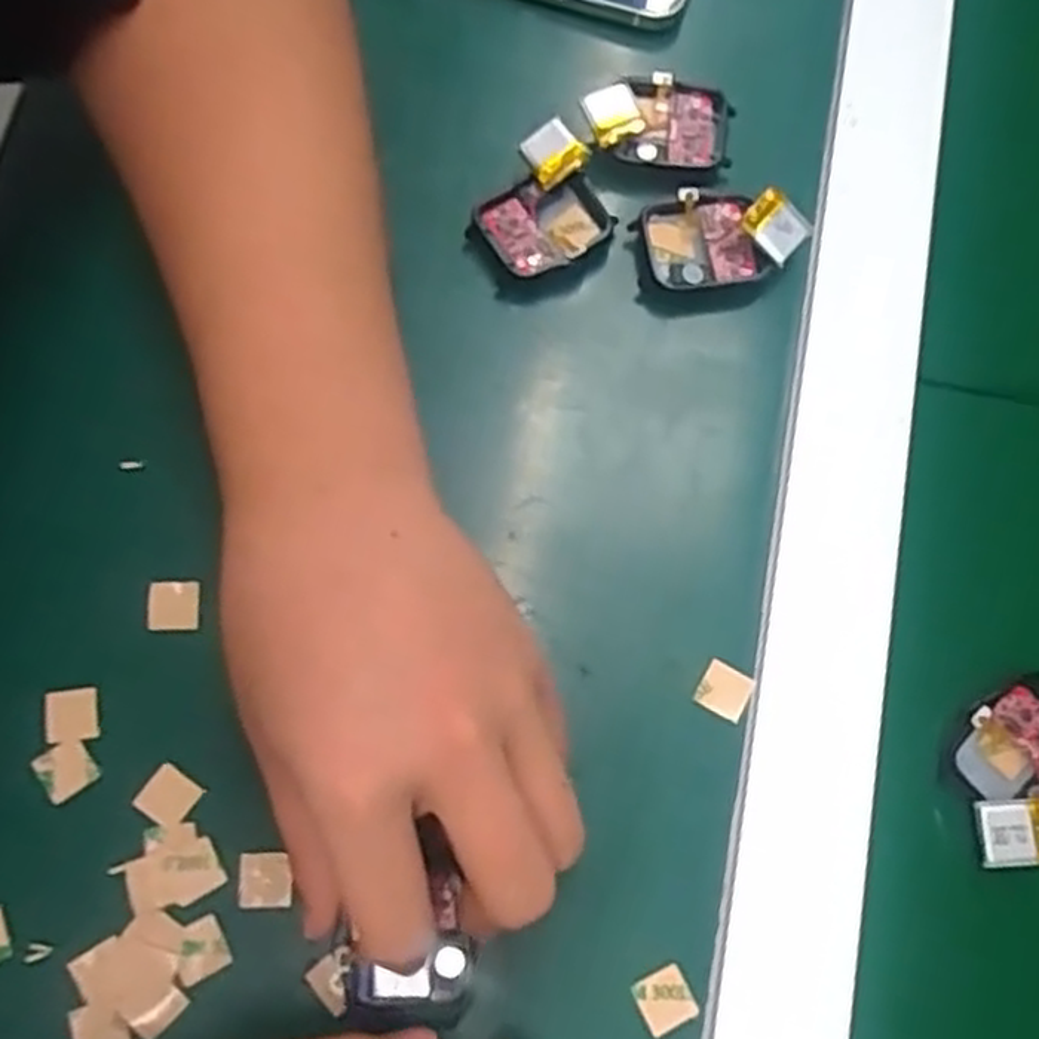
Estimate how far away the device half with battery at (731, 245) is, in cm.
35.7
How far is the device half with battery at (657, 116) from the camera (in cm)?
37.0
